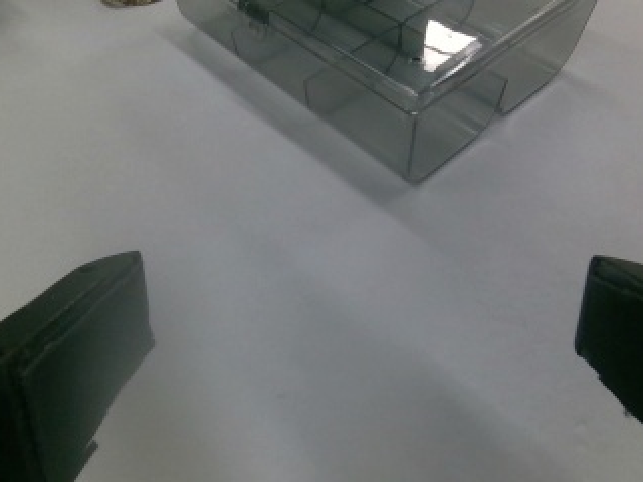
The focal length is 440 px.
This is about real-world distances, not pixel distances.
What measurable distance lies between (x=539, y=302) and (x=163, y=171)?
0.551ft

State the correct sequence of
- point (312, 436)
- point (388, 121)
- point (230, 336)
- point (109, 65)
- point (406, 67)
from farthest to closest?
point (109, 65), point (406, 67), point (388, 121), point (230, 336), point (312, 436)

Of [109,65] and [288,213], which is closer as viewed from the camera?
[288,213]

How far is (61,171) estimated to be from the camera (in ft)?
0.68

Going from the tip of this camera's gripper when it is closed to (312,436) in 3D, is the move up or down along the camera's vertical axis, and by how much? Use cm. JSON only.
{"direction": "down", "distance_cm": 5.3}

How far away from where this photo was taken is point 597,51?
0.23 metres

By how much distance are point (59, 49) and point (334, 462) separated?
11.06 inches

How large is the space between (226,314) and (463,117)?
0.14m

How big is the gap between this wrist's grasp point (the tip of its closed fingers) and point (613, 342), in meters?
0.06

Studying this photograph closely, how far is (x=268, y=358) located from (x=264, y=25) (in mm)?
138

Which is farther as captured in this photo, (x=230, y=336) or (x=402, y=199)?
(x=402, y=199)

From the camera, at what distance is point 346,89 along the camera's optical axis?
0.552 feet

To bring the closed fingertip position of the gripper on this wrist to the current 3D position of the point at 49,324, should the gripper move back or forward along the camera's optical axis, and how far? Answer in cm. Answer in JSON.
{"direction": "back", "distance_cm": 5.0}

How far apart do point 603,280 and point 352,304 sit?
9.0 centimetres

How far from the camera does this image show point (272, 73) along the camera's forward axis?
0.22 metres

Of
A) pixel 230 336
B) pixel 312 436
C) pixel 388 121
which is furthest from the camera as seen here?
pixel 388 121

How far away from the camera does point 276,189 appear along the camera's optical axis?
19.2cm

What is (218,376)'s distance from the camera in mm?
149

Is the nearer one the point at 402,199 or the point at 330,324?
the point at 330,324

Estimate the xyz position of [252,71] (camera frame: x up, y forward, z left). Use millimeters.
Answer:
(93, 239, 38)

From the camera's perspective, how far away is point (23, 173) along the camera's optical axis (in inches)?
8.22

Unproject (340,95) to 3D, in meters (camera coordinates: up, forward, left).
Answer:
(0.059, 0.176, -0.008)

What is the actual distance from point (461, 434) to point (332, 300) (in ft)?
0.20

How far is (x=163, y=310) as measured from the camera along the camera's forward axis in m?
0.16

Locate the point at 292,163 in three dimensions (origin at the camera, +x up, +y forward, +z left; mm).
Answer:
(35, 200, 13)

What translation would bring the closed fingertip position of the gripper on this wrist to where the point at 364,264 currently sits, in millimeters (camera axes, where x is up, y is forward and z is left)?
(0, 56, -8)

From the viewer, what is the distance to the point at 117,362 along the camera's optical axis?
0.08 meters
